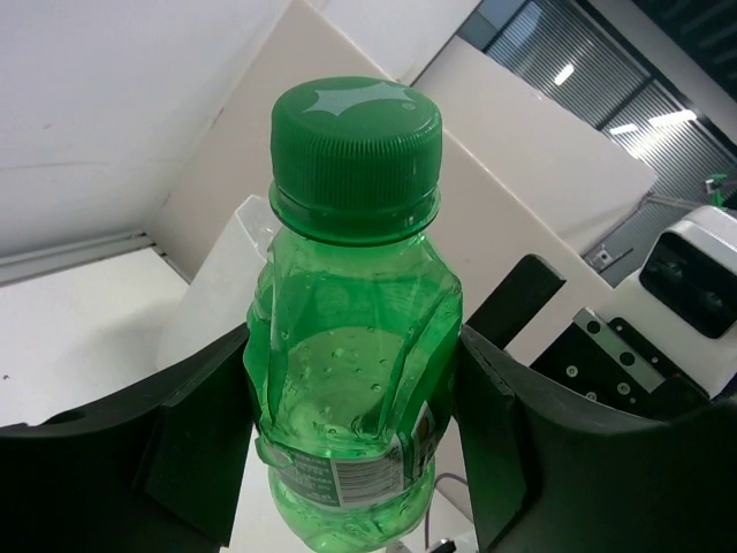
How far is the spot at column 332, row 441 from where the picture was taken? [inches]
3.8 in
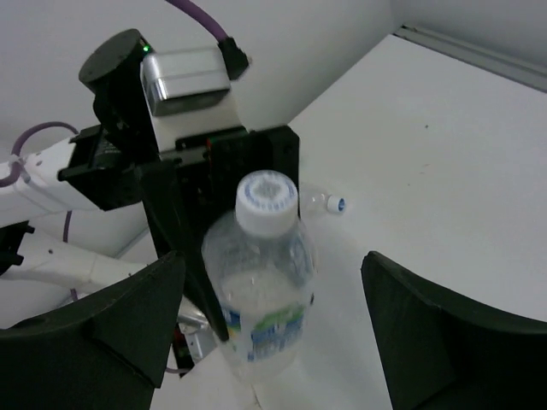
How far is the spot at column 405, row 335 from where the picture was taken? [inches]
4.0 in
